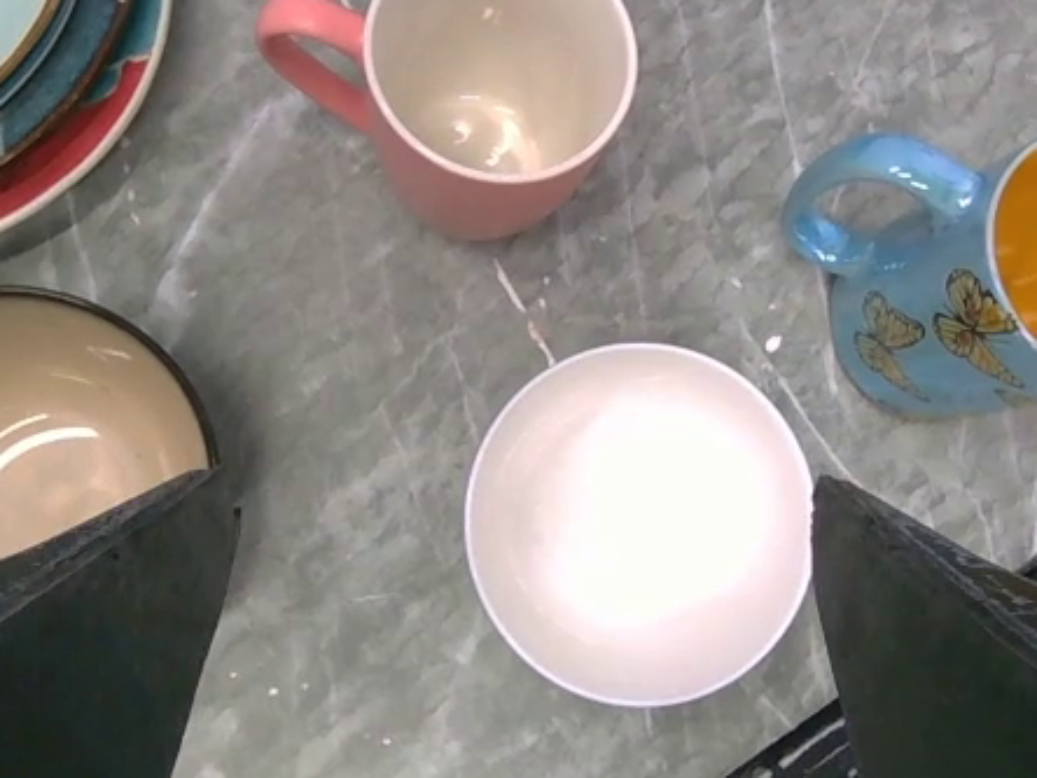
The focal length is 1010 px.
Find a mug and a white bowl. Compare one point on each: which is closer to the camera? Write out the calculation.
Mug: at (970, 290), depth: about 31.7 cm
White bowl: at (638, 473), depth: about 36.2 cm
Compare the depths: 31.7 < 36.2
Closer to the camera: mug
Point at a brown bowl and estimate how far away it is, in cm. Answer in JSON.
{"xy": [1, 410], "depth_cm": 32.5}
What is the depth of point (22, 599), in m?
0.094
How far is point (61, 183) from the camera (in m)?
0.341
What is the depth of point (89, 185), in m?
0.371
